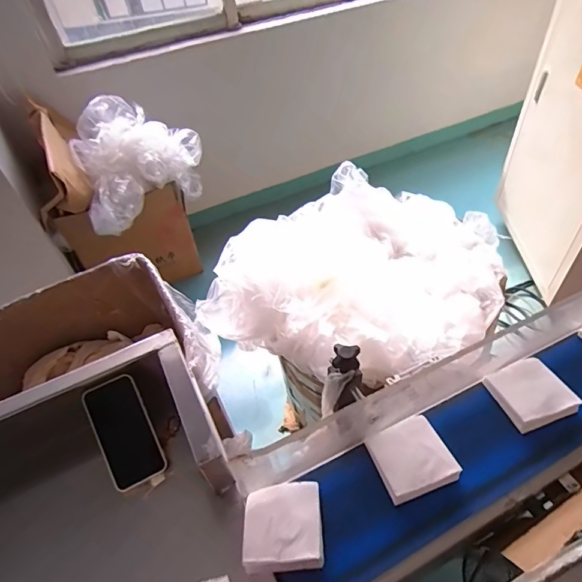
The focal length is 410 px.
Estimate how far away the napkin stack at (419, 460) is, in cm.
56.6
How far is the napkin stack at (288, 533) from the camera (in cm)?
52.2
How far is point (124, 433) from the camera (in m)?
0.599
